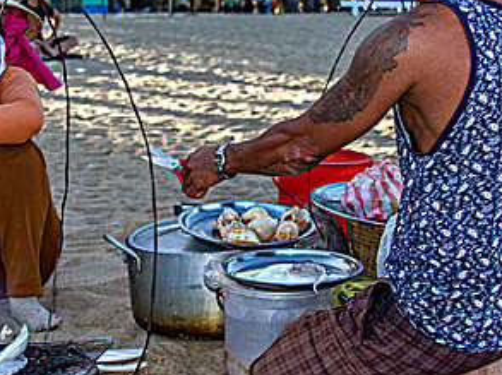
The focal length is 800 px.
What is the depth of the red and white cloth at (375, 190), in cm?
292.8
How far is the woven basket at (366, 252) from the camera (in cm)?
292.4
